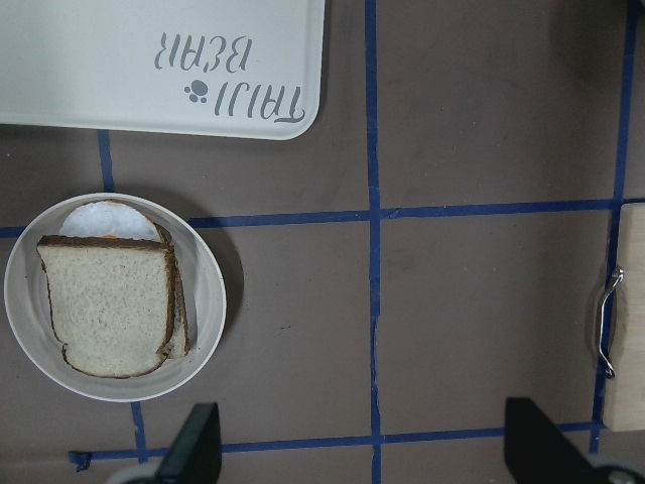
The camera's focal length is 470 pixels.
Can you tell me the distance from the gripper's fingers to the plate at pixel (25, 279)?
Answer: about 40.1 centimetres
Side of the bread slice at pixel (111, 286) with respect to the end effector: left or right?
Answer: left
What's the range from the camera to the bread slice at pixel (111, 286)?
Answer: about 41.1 centimetres
